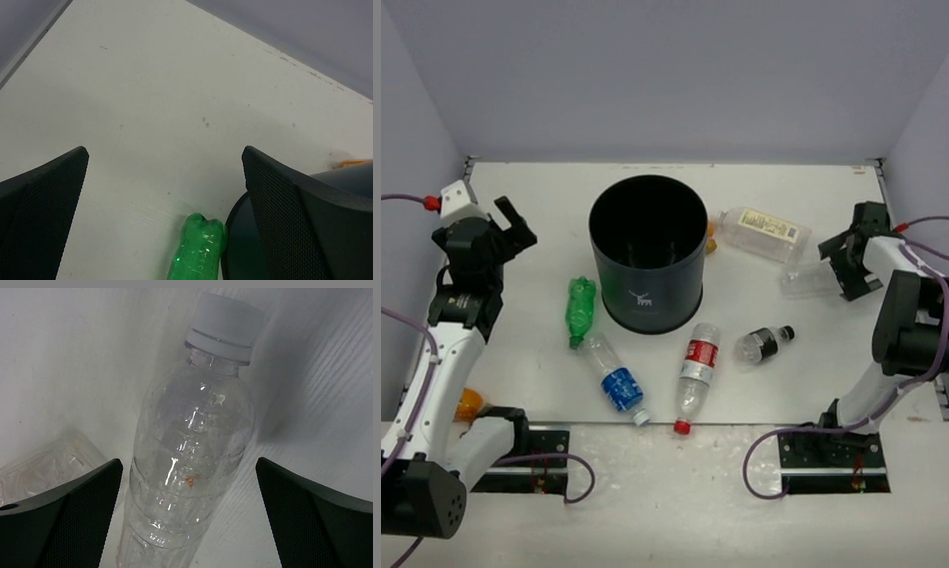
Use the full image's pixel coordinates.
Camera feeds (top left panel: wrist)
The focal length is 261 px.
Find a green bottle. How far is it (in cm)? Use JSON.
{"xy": [198, 250], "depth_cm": 32.1}
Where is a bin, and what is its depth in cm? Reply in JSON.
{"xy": [235, 253], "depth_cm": 34.3}
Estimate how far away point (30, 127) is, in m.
0.363
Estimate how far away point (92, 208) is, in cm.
34.8
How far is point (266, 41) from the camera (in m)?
0.562
